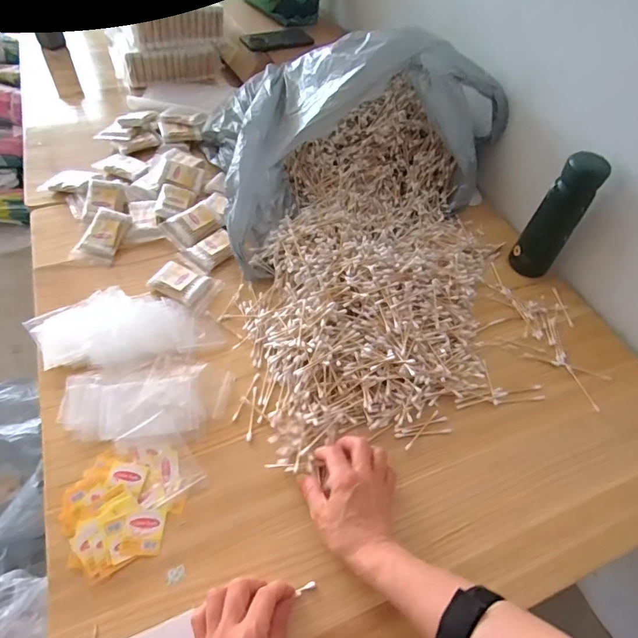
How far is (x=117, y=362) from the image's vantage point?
0.529 metres

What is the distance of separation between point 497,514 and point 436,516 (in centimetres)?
6.5

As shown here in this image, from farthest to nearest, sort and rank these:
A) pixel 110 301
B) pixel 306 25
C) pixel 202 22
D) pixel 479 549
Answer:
pixel 306 25 → pixel 202 22 → pixel 110 301 → pixel 479 549

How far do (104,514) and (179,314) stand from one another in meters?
0.249

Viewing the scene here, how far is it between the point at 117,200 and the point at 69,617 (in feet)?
1.843

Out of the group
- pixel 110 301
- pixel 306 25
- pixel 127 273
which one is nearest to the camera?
pixel 110 301

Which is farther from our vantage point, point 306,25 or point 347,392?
point 306,25

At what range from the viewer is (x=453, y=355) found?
58.4 cm

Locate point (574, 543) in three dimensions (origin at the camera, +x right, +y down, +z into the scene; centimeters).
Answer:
(26.6, 23.4, 45.9)

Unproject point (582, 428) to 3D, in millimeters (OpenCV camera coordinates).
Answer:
(311, 129, 519)

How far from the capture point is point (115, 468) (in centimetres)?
47.1

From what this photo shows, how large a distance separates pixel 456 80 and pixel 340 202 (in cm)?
26.8

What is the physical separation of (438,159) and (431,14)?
10.31 inches

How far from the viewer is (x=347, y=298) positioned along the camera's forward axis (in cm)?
58.6

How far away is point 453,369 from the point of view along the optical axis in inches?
22.32

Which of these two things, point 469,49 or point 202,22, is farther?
point 202,22

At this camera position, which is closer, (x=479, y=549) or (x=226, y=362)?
(x=479, y=549)

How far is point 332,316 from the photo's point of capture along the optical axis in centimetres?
56.6

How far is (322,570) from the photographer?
0.443 meters

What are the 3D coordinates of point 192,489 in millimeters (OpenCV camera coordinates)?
(-135, 182, 472)

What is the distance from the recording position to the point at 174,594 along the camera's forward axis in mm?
424

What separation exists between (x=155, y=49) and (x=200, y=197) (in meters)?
0.429

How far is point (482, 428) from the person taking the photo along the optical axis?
0.526m
